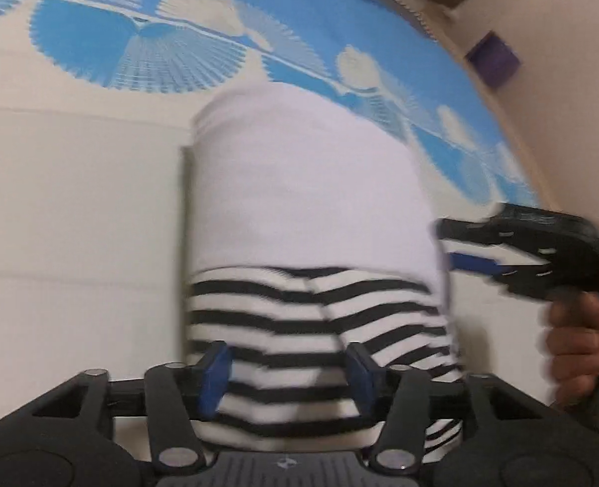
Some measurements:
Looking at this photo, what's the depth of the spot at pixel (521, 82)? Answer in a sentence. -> The depth is 51.9 inches.
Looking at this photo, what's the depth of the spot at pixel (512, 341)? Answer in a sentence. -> The depth is 19.7 inches.
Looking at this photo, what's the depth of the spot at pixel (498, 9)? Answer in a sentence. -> The depth is 49.7 inches.
